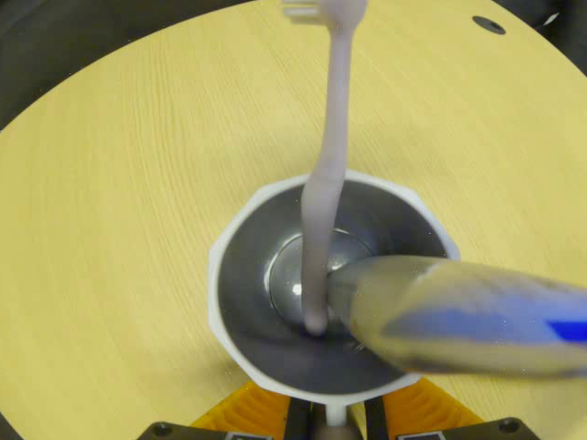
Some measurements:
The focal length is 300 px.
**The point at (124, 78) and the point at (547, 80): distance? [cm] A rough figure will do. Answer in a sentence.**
Measured in 3D, the distance from the point at (124, 78) to the point at (547, 80) is 62 centimetres.

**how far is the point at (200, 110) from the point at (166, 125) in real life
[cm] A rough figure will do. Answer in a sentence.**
Measured point to point, the point at (166, 125) and the point at (200, 110) are 4 centimetres apart.

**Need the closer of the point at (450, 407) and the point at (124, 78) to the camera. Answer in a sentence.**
Measured from the camera, the closer of the point at (450, 407) and the point at (124, 78) is the point at (450, 407).

